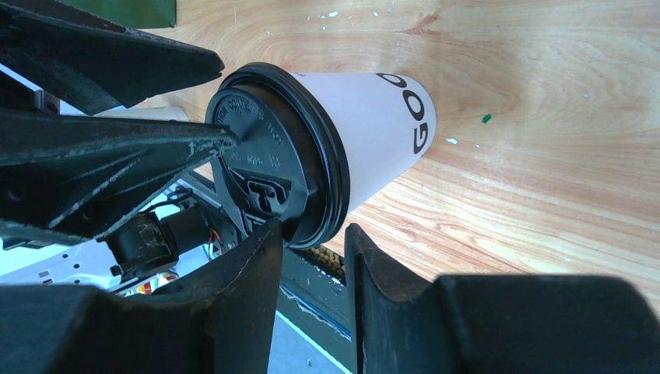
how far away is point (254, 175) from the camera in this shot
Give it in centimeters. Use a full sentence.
Point (254, 175) is at a depth of 15.7 cm.
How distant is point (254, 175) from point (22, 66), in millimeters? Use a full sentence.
The Euclidean distance from point (22, 66) to point (254, 175) measures 103 mm.
